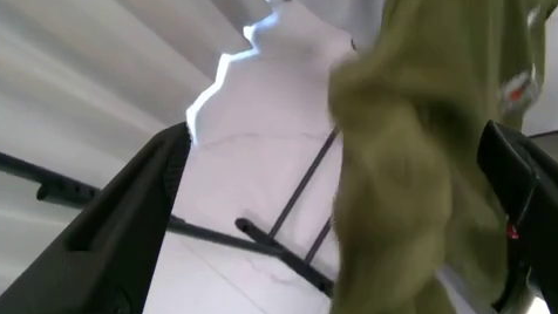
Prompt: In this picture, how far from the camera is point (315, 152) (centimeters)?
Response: 122.0 centimeters

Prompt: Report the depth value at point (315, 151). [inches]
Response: 48.1 inches

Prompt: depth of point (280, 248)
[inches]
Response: 44.1 inches

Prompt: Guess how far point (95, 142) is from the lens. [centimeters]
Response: 124.6 centimeters

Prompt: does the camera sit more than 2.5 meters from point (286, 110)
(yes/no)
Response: no

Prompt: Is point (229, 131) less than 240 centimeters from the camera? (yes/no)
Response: yes

